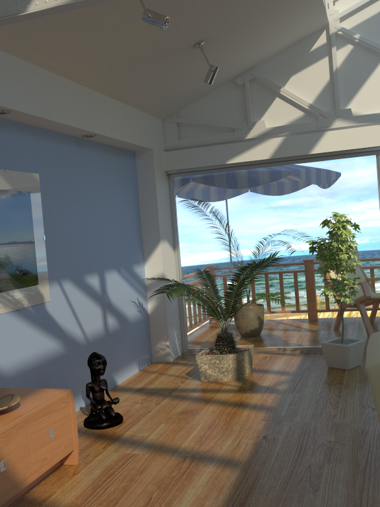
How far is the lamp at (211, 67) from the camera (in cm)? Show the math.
Edge pixels: (199, 41), (211, 85)
Physical size ≈ 37.5 cm
Size in the image = sqrt((211 - 199)^2 + (85 - 41)^2) = 46 px
Focal length ≈ 590 px
Depth = focal length * physical size / size in the image = 590 * 37.5 / 46 = 481.0 cm
